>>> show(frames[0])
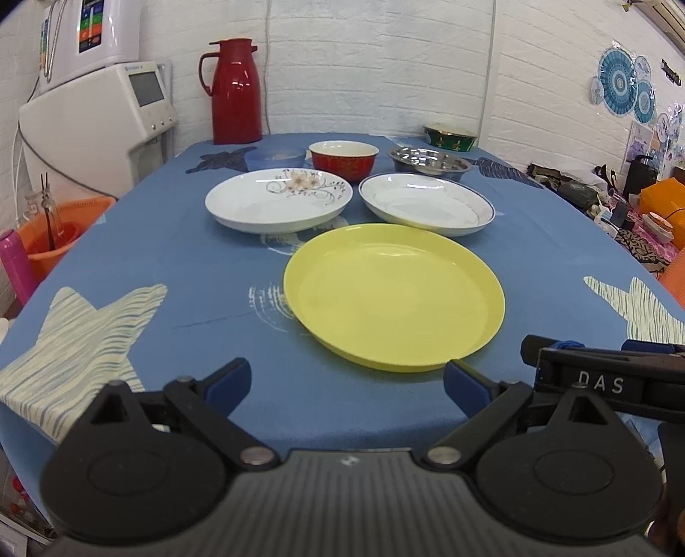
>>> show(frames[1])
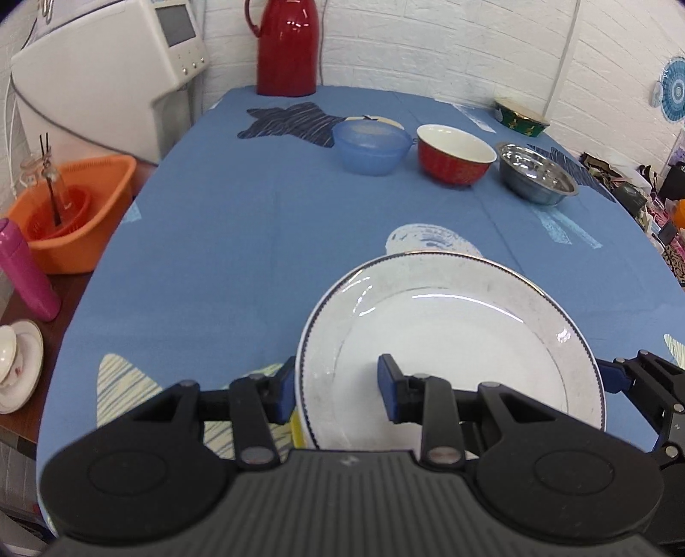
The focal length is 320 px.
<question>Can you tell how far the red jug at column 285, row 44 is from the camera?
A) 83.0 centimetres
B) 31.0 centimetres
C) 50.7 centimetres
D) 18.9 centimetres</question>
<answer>C) 50.7 centimetres</answer>
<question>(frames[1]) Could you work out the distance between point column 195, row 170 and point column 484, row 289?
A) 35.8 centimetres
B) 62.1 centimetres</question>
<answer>A) 35.8 centimetres</answer>
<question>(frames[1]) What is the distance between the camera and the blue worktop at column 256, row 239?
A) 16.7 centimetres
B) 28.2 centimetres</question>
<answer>B) 28.2 centimetres</answer>
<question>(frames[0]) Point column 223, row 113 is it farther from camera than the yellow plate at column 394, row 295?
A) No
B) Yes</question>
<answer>B) Yes</answer>
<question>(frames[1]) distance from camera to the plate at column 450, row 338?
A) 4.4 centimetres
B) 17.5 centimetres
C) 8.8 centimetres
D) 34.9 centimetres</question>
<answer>B) 17.5 centimetres</answer>
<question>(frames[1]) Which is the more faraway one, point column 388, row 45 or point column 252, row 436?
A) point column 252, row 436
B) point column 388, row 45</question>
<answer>B) point column 388, row 45</answer>
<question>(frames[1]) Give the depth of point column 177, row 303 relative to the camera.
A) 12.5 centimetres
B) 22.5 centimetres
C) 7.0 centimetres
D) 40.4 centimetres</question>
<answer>B) 22.5 centimetres</answer>
